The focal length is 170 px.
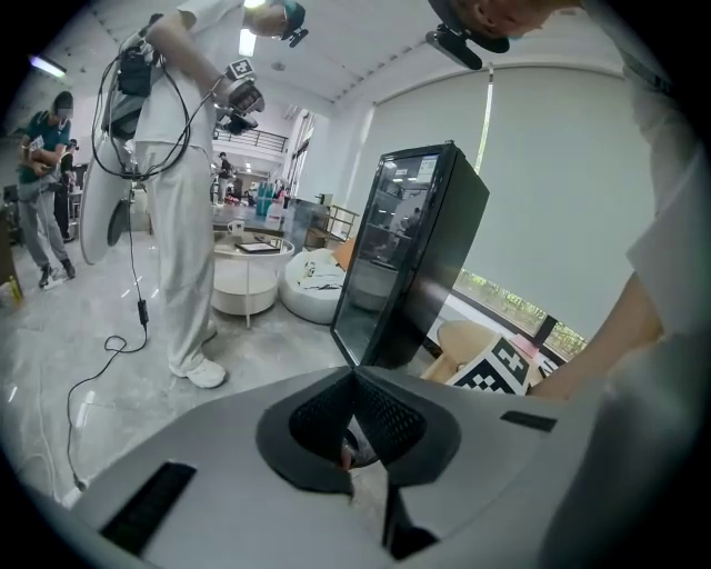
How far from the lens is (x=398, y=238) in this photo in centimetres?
59.4

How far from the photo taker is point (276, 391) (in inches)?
2.84

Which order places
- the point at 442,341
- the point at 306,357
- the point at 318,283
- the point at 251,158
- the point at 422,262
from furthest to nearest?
the point at 251,158
the point at 318,283
the point at 306,357
the point at 422,262
the point at 442,341

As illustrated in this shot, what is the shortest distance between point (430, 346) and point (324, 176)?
2.956m

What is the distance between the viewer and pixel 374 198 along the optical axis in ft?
2.329

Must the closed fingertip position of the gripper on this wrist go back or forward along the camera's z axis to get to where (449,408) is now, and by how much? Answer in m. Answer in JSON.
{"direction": "back", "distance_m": 0.054}

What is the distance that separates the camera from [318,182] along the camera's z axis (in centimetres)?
280.5

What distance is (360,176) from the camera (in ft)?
6.962

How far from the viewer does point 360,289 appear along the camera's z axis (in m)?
0.786

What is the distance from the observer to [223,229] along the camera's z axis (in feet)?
7.438

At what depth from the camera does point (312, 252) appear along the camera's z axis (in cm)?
162.0

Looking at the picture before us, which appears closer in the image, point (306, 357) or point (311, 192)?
point (306, 357)

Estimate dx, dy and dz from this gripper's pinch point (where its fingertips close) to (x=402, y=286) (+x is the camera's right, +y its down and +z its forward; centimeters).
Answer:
(17.3, -5.4, 46.3)

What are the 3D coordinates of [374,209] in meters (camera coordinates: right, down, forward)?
(0.106, -0.344, 0.708)

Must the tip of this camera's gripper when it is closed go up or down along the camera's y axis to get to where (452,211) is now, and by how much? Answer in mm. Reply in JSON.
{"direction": "up", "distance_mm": 317}

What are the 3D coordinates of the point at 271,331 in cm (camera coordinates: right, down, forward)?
(-46.4, 26.6, 91.1)

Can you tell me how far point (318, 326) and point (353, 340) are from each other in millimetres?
342

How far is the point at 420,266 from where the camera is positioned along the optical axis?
0.555 metres

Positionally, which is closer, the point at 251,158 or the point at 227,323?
the point at 227,323

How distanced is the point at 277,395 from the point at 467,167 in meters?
0.754

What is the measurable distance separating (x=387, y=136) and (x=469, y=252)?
1.794 m

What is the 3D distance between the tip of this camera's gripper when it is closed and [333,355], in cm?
85.6

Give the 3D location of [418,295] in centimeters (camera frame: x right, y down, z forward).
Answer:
(26.3, 3.5, 63.1)

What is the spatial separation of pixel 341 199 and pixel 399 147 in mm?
1101

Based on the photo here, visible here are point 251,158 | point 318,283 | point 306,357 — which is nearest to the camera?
point 306,357

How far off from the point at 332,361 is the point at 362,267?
519 millimetres
